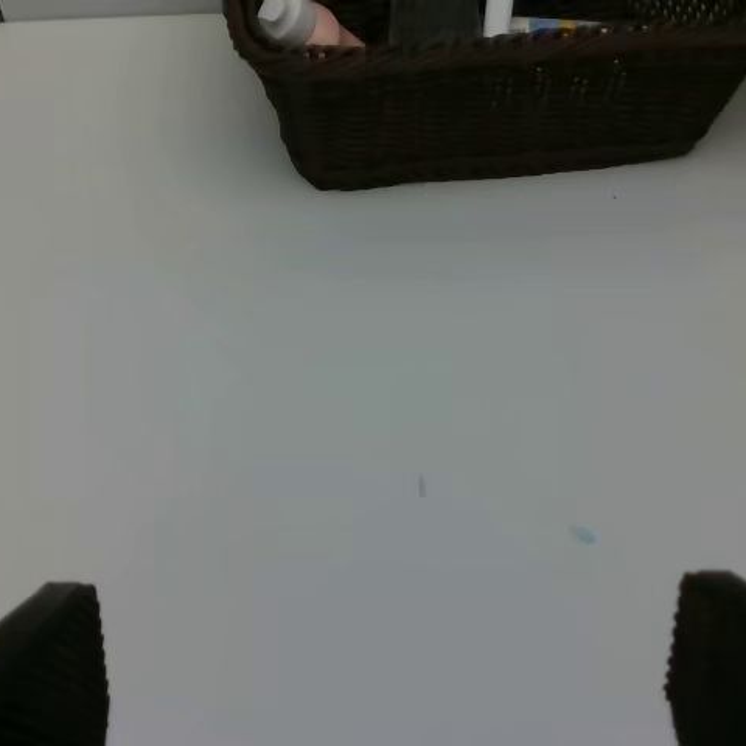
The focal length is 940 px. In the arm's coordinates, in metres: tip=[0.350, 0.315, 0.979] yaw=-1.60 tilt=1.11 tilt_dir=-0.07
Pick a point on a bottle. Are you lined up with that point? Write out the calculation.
Bottle: at (310, 30)
Spot straight below the gripper: below the image
Gap right in the image ≈ -0.015 m
Gap up in the image ≈ 0.340 m
Image right, in the arm's axes = (cos(yaw), sin(yaw)) = (cos(-1.60), sin(-1.60)) = (-0.029, -1.000)
Image up, in the arm's axes = (-sin(yaw), cos(yaw)) = (1.000, -0.029)
Move = gap right × image right + gap up × image up = -0.015 × (-0.029, -1.000) + 0.340 × (1.000, -0.029) = (0.340, 0.005) m
New position = tip + move = (0.350, 0.315) + (0.340, 0.005) = (0.690, 0.320) m
Length of the move = √(0.340² + 0.005²) = 0.340 m
Lined up (within 0.02 m)? 0.340 ≥ 0.02, so no
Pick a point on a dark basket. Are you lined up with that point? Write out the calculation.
Dark basket: at (630, 89)
Spot straight below the gripper: below the image
Gap right in the image ≈ 0.140 m
Gap up in the image ≈ 0.345 m
Image right, in the arm's axes = (cos(yaw), sin(yaw)) = (cos(-1.60), sin(-1.60)) = (-0.029, -1.000)
Image up, in the arm's axes = (-sin(yaw), cos(yaw)) = (1.000, -0.029)
Move = gap right × image right + gap up × image up = 0.140 × (-0.029, -1.000) + 0.345 × (1.000, -0.029) = (0.341, -0.150) m
New position = tip + move = (0.350, 0.315) + (0.341, -0.150) = (0.691, 0.165) m
Length of the move = √(0.341² + (-0.150)²) = 0.373 m
Lined up (within 0.02 m)? 0.373 ≥ 0.02, so no
